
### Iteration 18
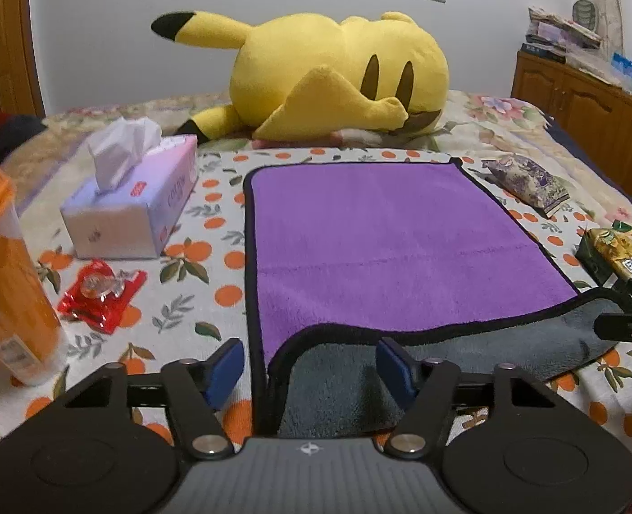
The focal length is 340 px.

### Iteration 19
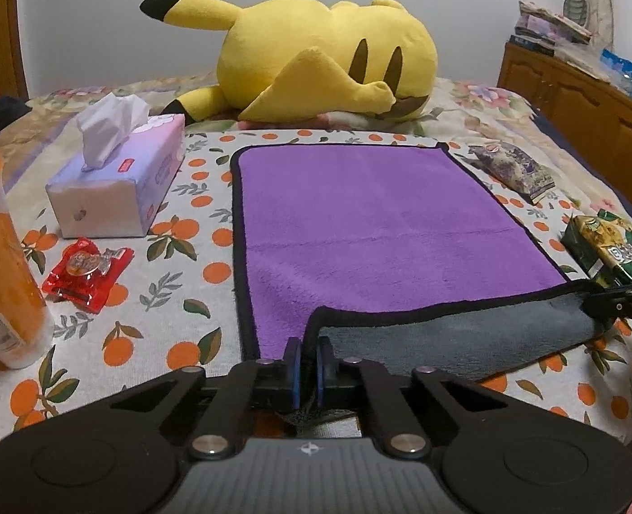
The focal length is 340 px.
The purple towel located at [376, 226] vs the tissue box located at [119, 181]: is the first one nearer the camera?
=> No.
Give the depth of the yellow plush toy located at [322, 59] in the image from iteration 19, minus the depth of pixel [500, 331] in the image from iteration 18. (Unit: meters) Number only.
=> 0.188
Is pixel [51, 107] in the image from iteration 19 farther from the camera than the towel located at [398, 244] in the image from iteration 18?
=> Yes.
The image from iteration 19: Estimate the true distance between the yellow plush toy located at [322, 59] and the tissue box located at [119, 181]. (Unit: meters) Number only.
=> 0.313
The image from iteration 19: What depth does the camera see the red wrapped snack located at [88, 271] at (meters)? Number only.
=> 0.202
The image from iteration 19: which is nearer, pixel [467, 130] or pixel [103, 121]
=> pixel [103, 121]
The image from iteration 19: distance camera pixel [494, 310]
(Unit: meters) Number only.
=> 0.214
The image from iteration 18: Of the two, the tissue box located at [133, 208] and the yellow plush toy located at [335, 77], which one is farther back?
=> yellow plush toy
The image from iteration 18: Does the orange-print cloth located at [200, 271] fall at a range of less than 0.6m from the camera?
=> Yes.
